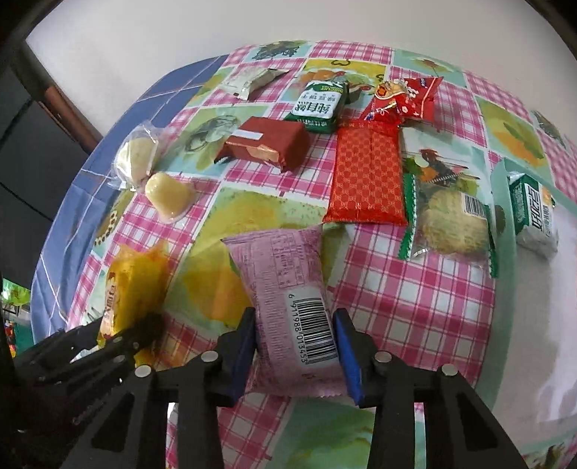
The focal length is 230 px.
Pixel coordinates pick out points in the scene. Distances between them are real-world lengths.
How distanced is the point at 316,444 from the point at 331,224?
153 mm

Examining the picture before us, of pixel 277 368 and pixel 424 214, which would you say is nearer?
pixel 277 368

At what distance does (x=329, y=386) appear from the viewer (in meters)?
0.093

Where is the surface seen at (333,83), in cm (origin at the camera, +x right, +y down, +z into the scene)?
(4.5, -15.9, 19.9)

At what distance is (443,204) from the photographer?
0.423 ft

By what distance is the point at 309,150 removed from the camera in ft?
0.655

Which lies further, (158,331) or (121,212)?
(121,212)

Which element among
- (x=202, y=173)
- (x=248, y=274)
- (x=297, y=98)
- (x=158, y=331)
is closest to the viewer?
(x=248, y=274)

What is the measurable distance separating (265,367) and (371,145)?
0.183 metres

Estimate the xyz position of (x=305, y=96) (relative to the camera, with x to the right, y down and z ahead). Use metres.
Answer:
(0.016, -0.138, 0.199)

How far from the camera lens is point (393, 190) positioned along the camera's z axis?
152 mm

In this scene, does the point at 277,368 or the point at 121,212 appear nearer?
the point at 277,368

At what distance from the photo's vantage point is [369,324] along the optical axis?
0.128 metres

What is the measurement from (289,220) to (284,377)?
111mm

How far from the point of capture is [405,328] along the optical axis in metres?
0.122

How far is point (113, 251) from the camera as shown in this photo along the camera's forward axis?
20.5cm

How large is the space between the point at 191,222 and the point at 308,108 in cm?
15.0

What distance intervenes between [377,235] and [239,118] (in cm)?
20.9

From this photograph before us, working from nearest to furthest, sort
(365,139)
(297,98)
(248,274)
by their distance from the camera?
1. (248,274)
2. (365,139)
3. (297,98)

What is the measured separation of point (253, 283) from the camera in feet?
0.362

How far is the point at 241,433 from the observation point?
0.107 metres

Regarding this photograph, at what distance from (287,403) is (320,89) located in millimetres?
269

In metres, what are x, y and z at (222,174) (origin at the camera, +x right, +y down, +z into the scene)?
(-0.063, -0.059, 0.208)
